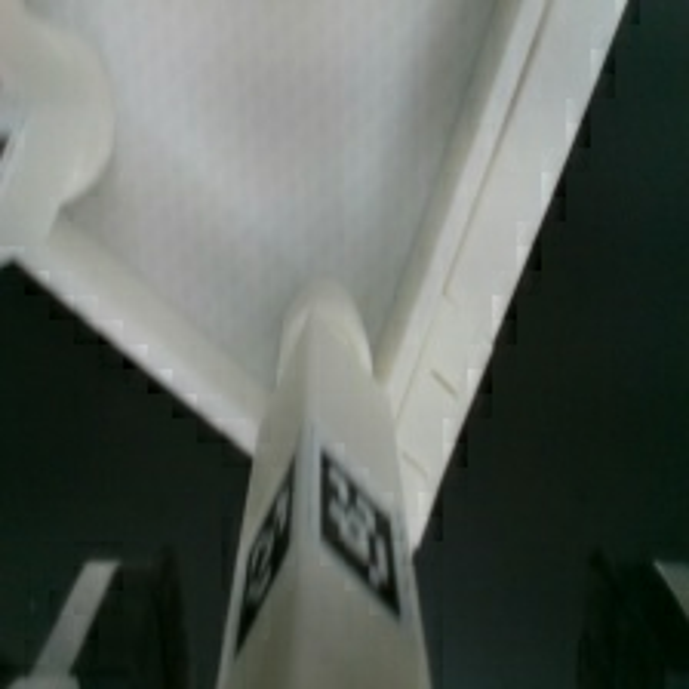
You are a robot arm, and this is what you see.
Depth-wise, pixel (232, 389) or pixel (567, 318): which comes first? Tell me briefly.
Looking at pixel (232, 389) and pixel (567, 318), the camera sits closer to pixel (232, 389).
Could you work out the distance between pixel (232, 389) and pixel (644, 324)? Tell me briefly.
Pixel (232, 389) and pixel (644, 324) are 16.9 cm apart.
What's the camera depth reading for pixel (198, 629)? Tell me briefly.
The estimated depth of pixel (198, 629) from the camera is 21.0 cm.
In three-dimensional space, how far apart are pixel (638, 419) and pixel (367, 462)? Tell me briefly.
The distance of pixel (638, 419) from pixel (367, 462) is about 15.1 cm.
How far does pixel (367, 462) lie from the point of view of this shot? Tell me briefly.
The z-distance from the camera to pixel (367, 462) is 12.2 cm.
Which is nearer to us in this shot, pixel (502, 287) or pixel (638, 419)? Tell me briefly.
Of the two, pixel (502, 287) and pixel (638, 419), the one nearest the camera is pixel (502, 287).
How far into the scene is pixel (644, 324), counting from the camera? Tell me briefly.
Pixel (644, 324) lies at roughly 20.5 cm from the camera.
